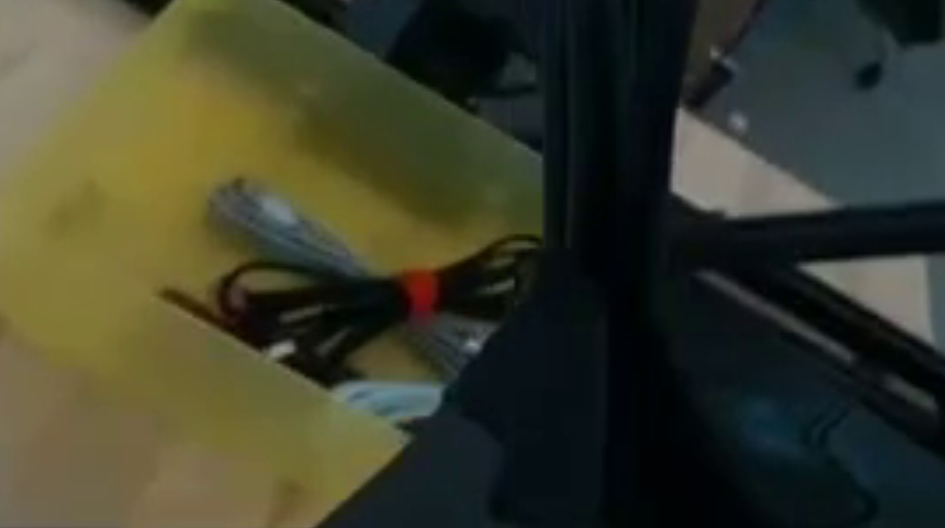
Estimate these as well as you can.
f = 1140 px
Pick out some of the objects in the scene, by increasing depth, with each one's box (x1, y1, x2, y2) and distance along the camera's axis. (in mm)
1. white cable: [332, 381, 444, 427], 467 mm
2. black cable bundle: [214, 234, 542, 385], 487 mm

